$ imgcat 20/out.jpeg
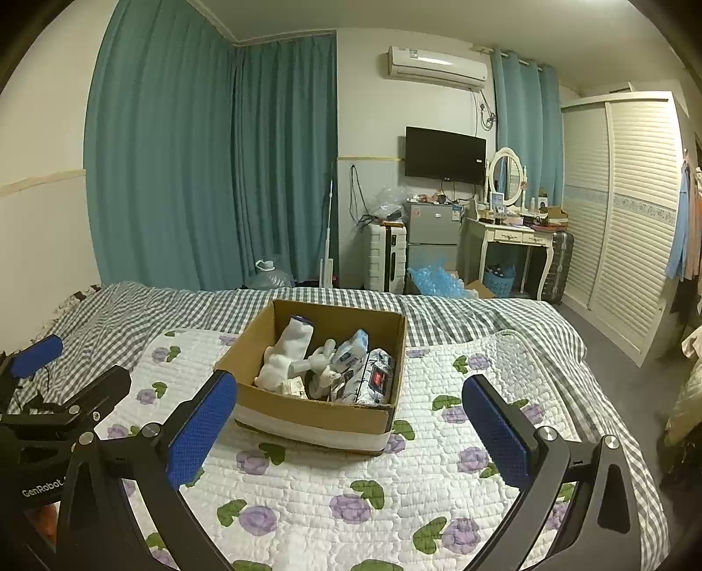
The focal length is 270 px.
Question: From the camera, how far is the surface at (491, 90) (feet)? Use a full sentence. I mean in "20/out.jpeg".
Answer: The camera is separated from the surface at (491, 90) by 5.5 ft.

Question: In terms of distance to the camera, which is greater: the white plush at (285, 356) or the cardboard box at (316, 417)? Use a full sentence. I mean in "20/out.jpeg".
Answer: Checking the white plush at (285, 356) against the cardboard box at (316, 417), the farther from the camera turns out to be the white plush.

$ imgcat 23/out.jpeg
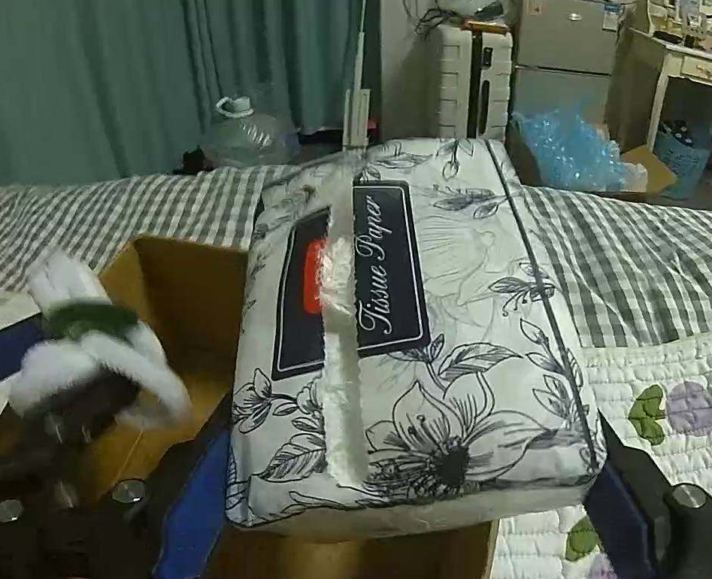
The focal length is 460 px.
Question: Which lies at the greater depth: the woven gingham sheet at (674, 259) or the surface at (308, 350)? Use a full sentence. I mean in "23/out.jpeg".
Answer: For the woven gingham sheet at (674, 259) versus the surface at (308, 350), the deeper object is the woven gingham sheet at (674, 259).

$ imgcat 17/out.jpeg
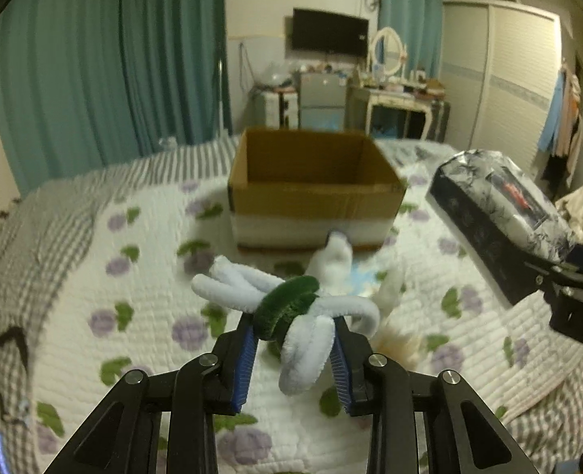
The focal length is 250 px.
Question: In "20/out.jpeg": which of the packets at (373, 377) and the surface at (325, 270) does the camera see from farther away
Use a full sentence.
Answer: Of the packets at (373, 377) and the surface at (325, 270), the camera is farther from the surface at (325, 270).

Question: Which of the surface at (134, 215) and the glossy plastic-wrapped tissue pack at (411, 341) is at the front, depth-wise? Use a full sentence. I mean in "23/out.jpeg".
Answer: Of the surface at (134, 215) and the glossy plastic-wrapped tissue pack at (411, 341), the shallower in depth is the glossy plastic-wrapped tissue pack at (411, 341).

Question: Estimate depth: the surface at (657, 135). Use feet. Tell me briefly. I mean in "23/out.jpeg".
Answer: The surface at (657, 135) sits 5.0 ft from the camera.

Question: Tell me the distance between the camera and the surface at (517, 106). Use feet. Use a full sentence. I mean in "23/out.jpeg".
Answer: The camera is separated from the surface at (517, 106) by 5.0 ft.

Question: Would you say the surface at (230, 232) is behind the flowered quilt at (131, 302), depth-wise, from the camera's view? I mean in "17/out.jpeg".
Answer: Yes.

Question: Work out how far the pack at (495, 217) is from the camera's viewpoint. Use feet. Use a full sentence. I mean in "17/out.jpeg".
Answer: The range from the camera to the pack at (495, 217) is 0.4 ft.

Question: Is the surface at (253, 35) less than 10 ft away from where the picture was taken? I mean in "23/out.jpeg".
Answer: Yes.

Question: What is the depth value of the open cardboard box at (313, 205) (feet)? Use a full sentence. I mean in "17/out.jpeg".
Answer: The distance between the lens and the open cardboard box at (313, 205) is 0.9 ft.

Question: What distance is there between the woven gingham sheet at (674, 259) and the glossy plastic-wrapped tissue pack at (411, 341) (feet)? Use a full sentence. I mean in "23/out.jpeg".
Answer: The straight-line distance between the woven gingham sheet at (674, 259) and the glossy plastic-wrapped tissue pack at (411, 341) is 1.2 ft.

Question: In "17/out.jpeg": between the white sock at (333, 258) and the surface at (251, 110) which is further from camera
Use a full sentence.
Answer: Comparing the white sock at (333, 258) with the surface at (251, 110), the object at greater depth is the surface at (251, 110).

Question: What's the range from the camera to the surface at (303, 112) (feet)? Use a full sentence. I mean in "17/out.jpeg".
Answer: The surface at (303, 112) has a depth from the camera of 5.8 ft.

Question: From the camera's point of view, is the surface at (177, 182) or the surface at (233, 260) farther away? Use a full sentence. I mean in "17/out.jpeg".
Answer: Of the surface at (233, 260) and the surface at (177, 182), the one with the larger depth is the surface at (177, 182).

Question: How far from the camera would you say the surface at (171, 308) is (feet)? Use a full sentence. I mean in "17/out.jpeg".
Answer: The surface at (171, 308) appears at a camera distance of 0.9 ft.

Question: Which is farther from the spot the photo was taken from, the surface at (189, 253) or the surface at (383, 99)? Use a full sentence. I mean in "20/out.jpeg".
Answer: Looking at the surface at (189, 253) and the surface at (383, 99), the one further back is the surface at (383, 99).

